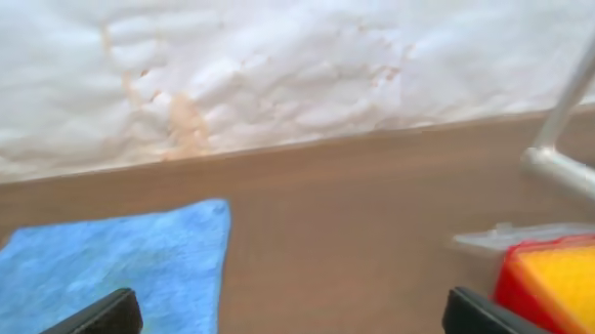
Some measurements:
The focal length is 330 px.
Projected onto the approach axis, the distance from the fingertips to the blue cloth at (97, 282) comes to 7.4 in.
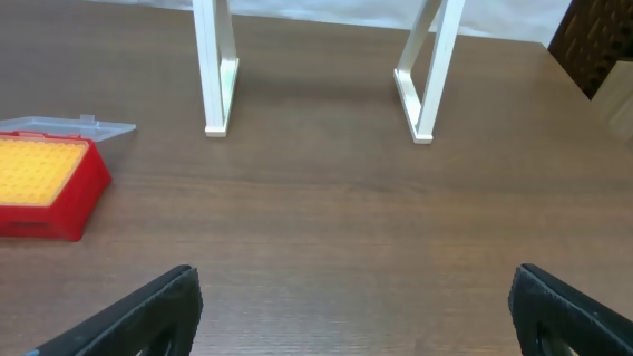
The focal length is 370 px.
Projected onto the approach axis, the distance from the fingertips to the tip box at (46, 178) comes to 8.3 in.
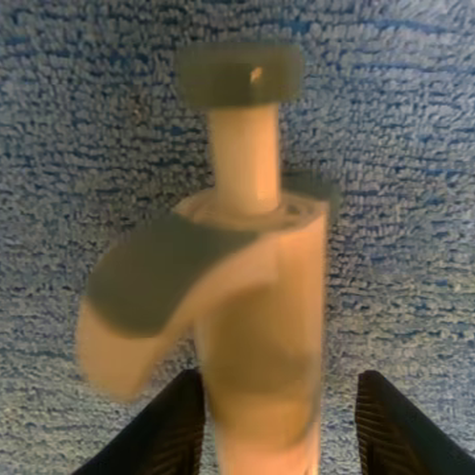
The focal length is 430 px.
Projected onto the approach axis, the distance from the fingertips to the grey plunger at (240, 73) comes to 0.7 in.
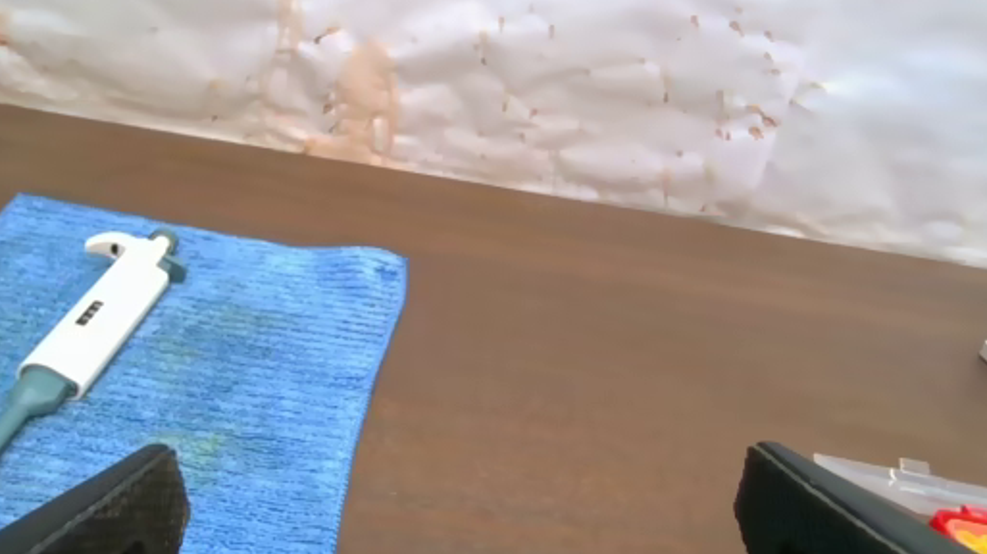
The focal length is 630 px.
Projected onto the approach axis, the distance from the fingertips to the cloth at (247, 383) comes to 7.5 in.
